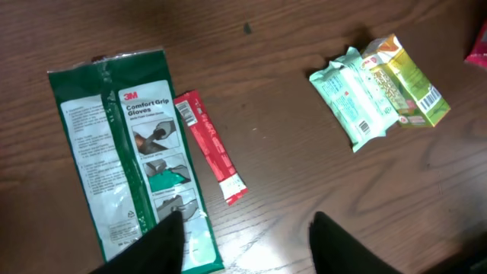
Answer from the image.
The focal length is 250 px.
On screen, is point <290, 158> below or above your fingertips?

Above

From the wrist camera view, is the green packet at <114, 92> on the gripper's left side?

Yes

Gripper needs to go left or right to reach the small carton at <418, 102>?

Right

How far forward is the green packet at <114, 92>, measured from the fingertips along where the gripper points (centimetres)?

Roughly 22.4 centimetres

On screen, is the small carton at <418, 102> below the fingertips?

No

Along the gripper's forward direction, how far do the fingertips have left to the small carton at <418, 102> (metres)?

Roughly 0.238 metres

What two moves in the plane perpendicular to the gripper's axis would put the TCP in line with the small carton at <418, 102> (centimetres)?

Right 22.7 centimetres / down 2.8 centimetres

